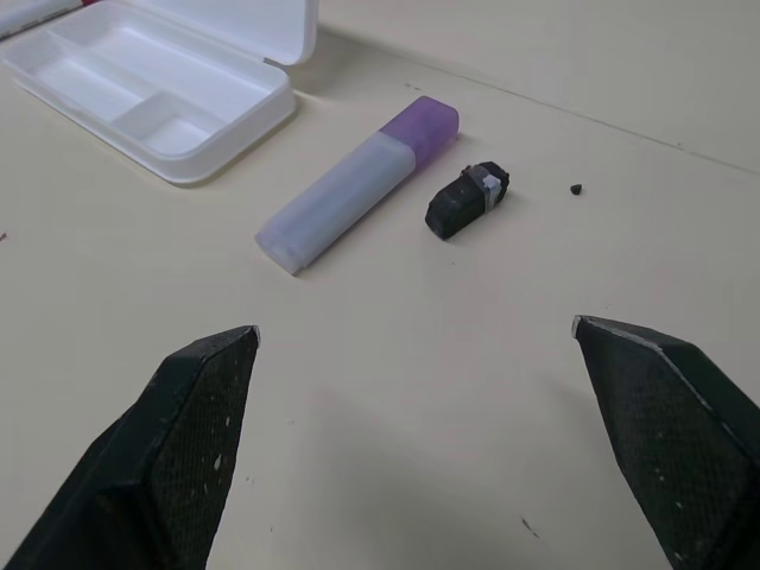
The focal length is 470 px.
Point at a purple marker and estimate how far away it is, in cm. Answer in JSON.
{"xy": [304, 228], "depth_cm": 19.5}
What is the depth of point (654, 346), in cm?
7.5
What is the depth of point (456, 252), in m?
0.195
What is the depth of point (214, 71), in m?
0.286
